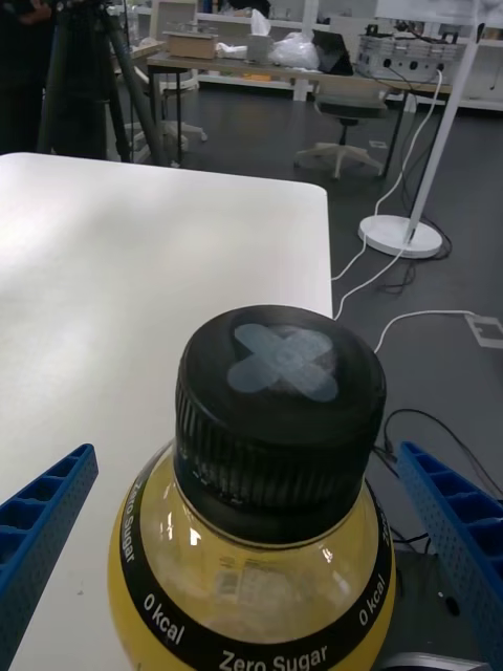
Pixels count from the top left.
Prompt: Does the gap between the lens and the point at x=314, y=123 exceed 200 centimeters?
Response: Yes

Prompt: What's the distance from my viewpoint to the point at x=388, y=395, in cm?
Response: About 136.3 centimeters

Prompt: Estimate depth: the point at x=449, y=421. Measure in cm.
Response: About 128.8 centimeters

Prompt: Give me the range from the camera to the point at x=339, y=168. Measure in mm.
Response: About 3031 millimeters

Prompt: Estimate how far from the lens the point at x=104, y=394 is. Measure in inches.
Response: About 12.6 inches

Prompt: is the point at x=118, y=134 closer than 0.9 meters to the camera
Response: No

